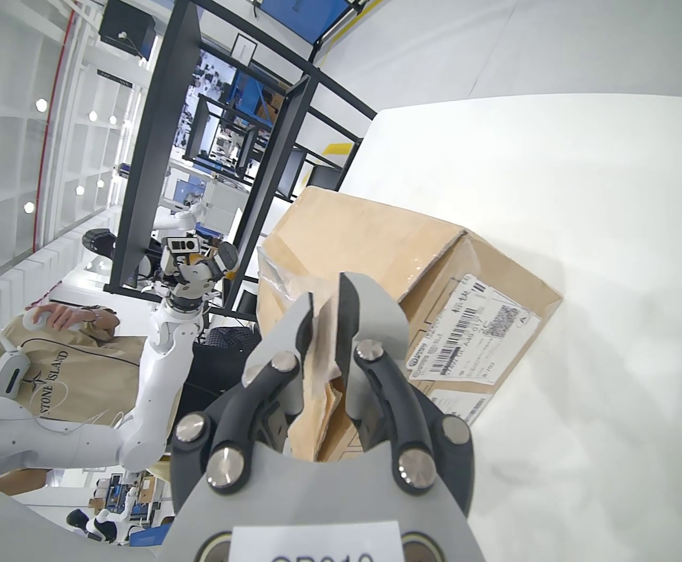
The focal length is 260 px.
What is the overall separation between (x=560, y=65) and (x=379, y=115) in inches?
32.96

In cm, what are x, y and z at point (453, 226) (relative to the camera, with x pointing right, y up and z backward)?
(7.1, 3.0, -15.1)

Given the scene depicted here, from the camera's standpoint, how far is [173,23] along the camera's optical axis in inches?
19.61

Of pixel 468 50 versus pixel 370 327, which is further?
pixel 468 50

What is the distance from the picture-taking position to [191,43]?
2.034 feet

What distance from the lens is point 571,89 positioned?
783mm

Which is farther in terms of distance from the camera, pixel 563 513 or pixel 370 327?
pixel 563 513

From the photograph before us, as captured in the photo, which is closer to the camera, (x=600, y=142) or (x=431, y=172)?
(x=600, y=142)

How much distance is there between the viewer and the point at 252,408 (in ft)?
0.224

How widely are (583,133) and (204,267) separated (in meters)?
0.565

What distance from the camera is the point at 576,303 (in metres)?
0.216

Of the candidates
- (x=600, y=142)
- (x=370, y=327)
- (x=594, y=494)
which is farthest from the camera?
(x=600, y=142)

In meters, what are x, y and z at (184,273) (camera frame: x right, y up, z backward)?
(-0.265, 0.006, -0.454)

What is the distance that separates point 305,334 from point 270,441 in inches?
1.48

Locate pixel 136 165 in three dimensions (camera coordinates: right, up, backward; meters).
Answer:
(-0.488, 0.279, -0.616)

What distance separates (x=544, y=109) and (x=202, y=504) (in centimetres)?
43.0

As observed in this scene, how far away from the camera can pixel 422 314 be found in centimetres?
16.2

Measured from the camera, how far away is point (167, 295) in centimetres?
48.8

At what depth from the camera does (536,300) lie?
207 mm

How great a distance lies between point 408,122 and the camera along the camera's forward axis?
509 mm

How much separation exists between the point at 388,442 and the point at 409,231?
13.2 centimetres

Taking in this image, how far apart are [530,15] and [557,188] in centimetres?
144.0

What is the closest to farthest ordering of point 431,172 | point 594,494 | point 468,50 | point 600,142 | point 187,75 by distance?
point 594,494, point 600,142, point 431,172, point 187,75, point 468,50
